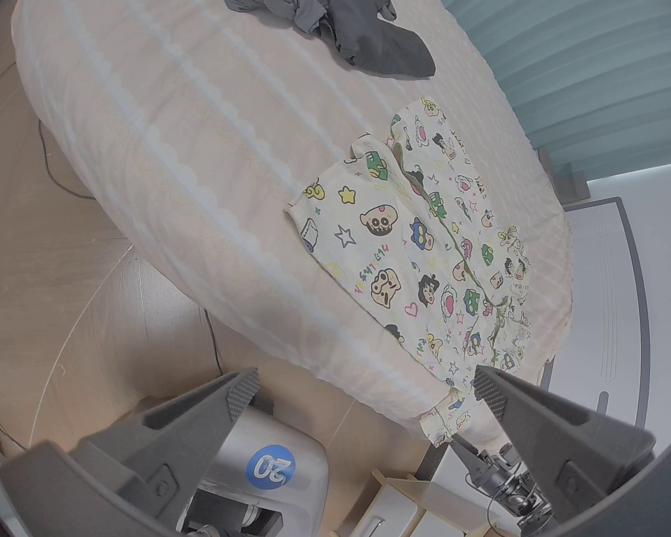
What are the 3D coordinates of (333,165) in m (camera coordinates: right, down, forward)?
(-0.005, -0.119, 0.252)

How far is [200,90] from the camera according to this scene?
182 millimetres

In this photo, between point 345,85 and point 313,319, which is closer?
point 313,319

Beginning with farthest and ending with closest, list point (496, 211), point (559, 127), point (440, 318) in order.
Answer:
1. point (559, 127)
2. point (496, 211)
3. point (440, 318)

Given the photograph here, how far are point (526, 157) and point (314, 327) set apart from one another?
119.6 cm

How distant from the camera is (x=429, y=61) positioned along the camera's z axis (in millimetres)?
347

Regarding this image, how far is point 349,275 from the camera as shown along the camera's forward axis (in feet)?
0.824

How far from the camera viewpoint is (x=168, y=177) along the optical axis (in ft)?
0.573

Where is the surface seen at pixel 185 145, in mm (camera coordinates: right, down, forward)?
(-142, -111, 179)

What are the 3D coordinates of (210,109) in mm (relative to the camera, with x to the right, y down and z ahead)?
(-130, -156, 188)

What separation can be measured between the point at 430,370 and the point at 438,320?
7.7 centimetres

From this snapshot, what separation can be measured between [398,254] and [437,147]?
0.238 meters

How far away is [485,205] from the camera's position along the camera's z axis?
44.0 cm

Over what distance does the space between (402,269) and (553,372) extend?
986 mm

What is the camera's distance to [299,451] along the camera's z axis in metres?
0.387

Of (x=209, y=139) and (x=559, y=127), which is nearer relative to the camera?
(x=209, y=139)

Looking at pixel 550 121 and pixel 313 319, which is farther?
pixel 550 121

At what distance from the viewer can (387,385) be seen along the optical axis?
0.962 feet

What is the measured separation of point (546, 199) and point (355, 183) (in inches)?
40.39

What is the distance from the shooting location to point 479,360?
0.375m

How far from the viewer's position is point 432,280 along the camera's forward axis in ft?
1.063

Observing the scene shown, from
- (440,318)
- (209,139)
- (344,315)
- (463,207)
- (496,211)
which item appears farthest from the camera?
(496,211)

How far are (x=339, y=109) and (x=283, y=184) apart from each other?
0.476 feet
